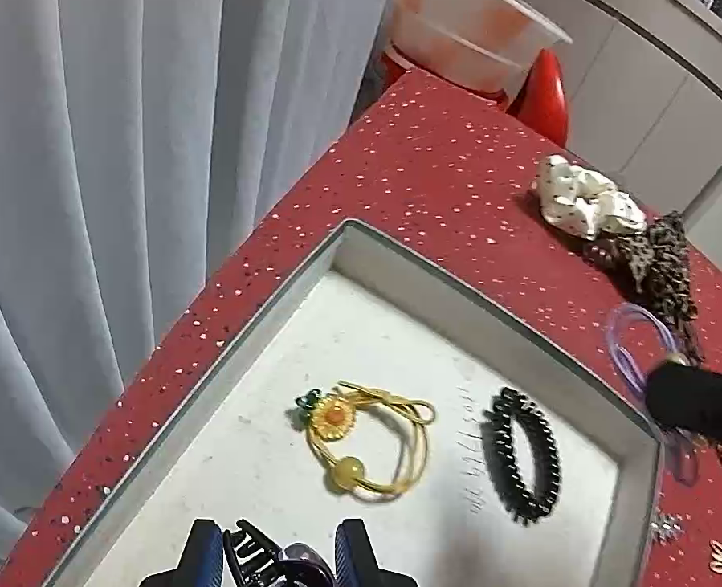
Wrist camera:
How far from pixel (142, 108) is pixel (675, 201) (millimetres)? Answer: About 1843 millimetres apart.
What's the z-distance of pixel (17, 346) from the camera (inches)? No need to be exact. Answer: Somewhere near 14 inches.
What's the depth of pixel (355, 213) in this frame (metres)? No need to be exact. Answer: About 0.31 metres.
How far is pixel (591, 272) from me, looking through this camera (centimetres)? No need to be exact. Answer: Looks like 36 centimetres.
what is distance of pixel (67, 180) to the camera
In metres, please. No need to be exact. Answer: Roughly 0.29 metres.
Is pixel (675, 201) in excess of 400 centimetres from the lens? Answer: no
